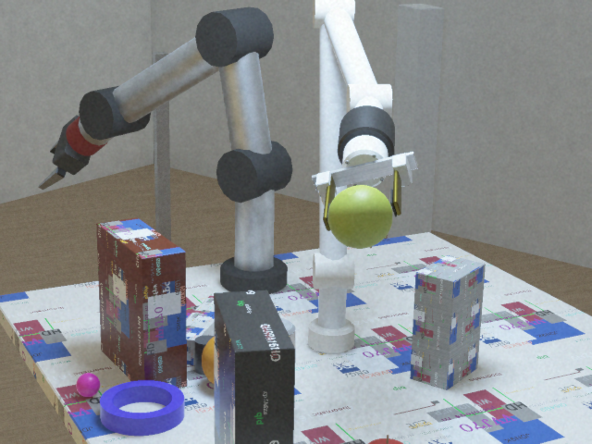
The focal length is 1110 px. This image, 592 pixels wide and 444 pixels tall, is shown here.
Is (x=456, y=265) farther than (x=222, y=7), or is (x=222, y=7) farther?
(x=222, y=7)

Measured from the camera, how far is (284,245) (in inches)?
190.51

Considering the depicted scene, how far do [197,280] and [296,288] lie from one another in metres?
0.171

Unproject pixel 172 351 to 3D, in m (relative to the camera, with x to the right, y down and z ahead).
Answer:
(-0.164, 0.173, 1.477)

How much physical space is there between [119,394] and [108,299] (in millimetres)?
165

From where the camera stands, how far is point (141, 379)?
1.479 meters

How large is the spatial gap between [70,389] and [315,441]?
1.153ft

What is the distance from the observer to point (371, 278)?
6.284 ft

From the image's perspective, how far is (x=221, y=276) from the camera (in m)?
1.856

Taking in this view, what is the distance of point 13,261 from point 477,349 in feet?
10.946

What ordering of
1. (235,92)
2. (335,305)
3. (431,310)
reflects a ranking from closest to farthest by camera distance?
(431,310), (335,305), (235,92)

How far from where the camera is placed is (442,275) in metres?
1.481

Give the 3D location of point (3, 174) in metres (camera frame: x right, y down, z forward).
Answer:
(-1.405, -0.229, 5.330)

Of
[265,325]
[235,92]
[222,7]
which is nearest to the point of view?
[265,325]

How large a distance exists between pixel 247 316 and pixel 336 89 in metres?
0.502

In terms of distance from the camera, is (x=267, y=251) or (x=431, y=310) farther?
(x=267, y=251)

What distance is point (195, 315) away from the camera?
64.53 inches

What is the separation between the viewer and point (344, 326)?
1.622 metres

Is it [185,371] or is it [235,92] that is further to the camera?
[235,92]

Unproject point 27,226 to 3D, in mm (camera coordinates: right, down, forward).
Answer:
(-1217, 19, 5030)

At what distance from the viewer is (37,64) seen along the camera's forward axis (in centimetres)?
535.9

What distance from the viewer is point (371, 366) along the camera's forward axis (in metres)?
1.576

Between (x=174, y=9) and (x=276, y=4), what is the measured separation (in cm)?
68.5
